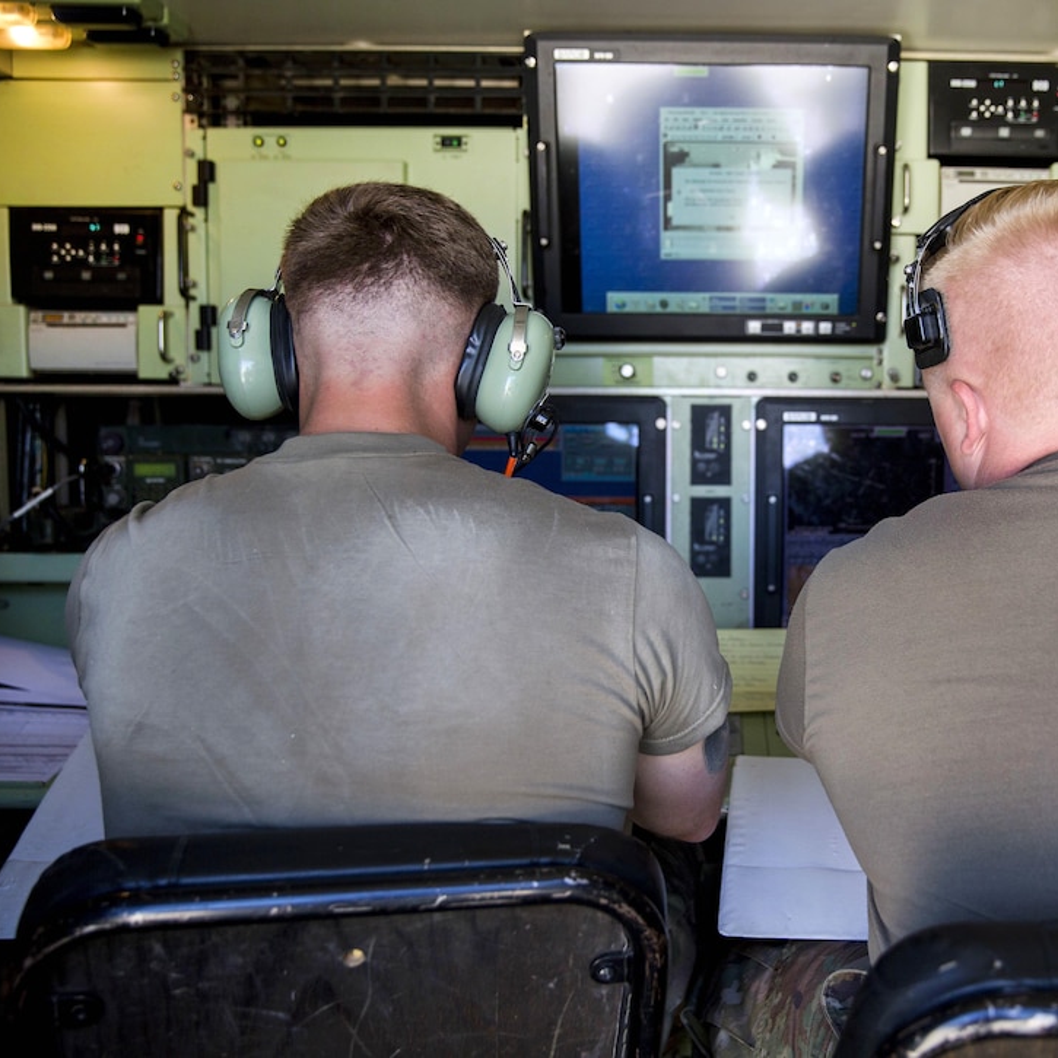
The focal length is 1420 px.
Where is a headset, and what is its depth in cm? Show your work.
Location: (479, 381)
Edge pixels: (218, 353), (552, 365)
Size in pixels = √((552 − 218)² + (365 − 353)²) = 334 px
True size ≈ 24.5 cm
Distance = focal length × true size / size in pixels = 1420 × 24.5 / 334 = 104.2 cm
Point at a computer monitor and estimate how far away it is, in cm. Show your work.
Location: (709, 186)
Edge pixels: (533, 171), (887, 202)
Size in pixels = √((887 − 533)² + (202 − 171)²) = 355 px
True size ≈ 41.5 cm
Distance = focal length × true size / size in pixels = 1420 × 41.5 / 355 = 166.0 cm
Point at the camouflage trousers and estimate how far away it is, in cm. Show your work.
Location: (780, 998)
Edge pixels: (690, 1029), (869, 965)
Size in pixels = √((869 − 690)² + (1029 − 965)²) = 190 px
True size ≈ 14.4 cm
Distance = focal length × true size / size in pixels = 1420 × 14.4 / 190 = 107.6 cm
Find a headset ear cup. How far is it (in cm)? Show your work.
Location: (250, 356)
Edge pixels: (245, 291), (254, 418)
Size in pixels = √((254 − 245)² + (418 − 291)²) = 127 px
True size ≈ 9.6 cm
Distance = focal length × true size / size in pixels = 1420 × 9.6 / 127 = 107.3 cm
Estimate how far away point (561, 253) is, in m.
1.666
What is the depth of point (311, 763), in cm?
84.3
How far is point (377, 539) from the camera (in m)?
0.865
